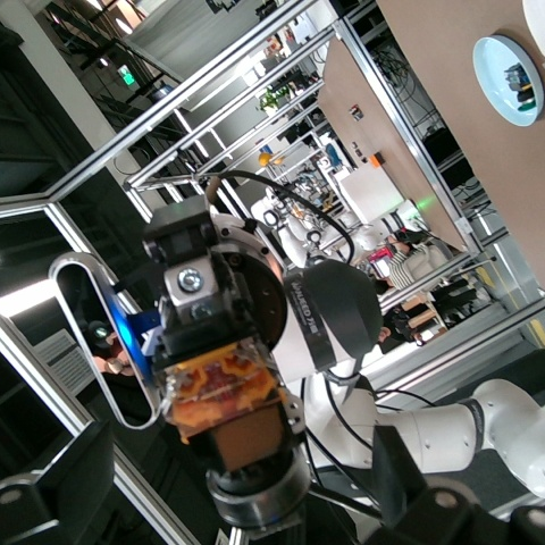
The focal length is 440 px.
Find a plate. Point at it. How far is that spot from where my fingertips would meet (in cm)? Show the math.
Where the fingertips would meet: at (246, 434), depth ≈ 16.4 cm
Plate: at (497, 53), depth ≈ 78.3 cm
Forward = object depth − fingertip depth = 78.3 − 16.4 = 61.9 cm
Right of the fingertips ≈ 41.1 cm
Down from the fingertips ≈ -45.7 cm
Total distance = √(forward² + right² + down²) = √(61.9² + 41.1² + (-45.7)²) = 87.2 cm
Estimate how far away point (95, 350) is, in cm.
26.5
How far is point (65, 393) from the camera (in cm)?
100.9
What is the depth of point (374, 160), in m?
2.793
